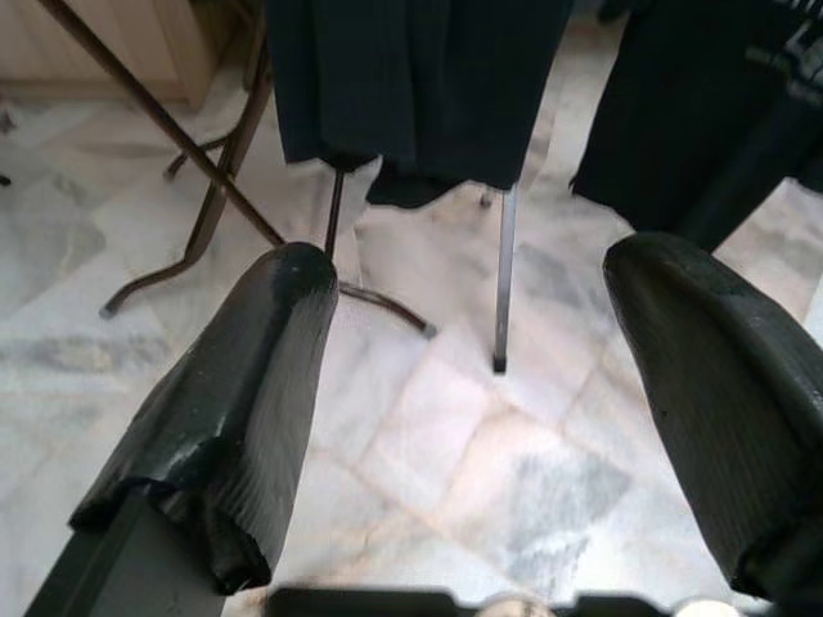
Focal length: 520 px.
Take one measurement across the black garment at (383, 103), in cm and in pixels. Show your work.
Real size ~ 17.9 cm
Edge pixels: (278, 103), (539, 103)
Size in the image = 539 - 278 = 261 px
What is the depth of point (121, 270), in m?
1.04
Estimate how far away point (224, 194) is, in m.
0.75
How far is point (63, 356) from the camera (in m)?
0.92
